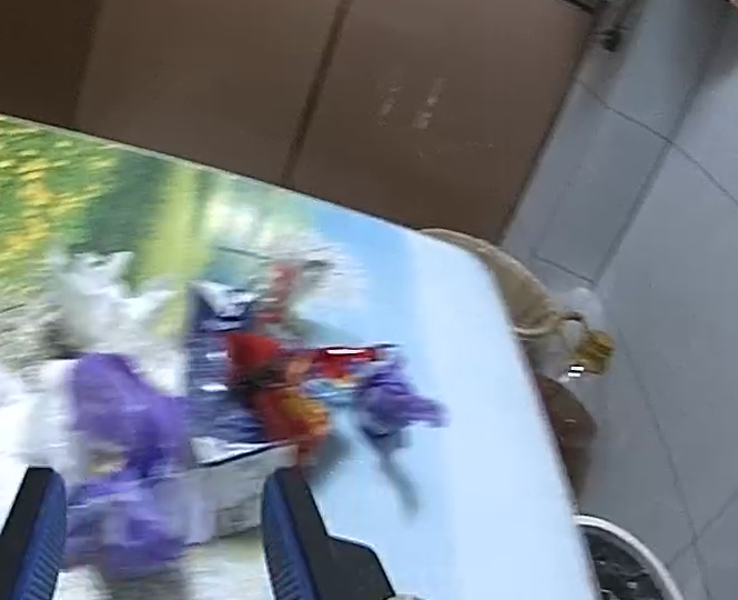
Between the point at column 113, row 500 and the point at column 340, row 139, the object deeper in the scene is the point at column 340, row 139.
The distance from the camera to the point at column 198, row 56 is 1193 millimeters.
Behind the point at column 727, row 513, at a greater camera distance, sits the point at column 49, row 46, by 291 millimeters.
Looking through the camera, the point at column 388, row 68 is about 1210 millimeters away.
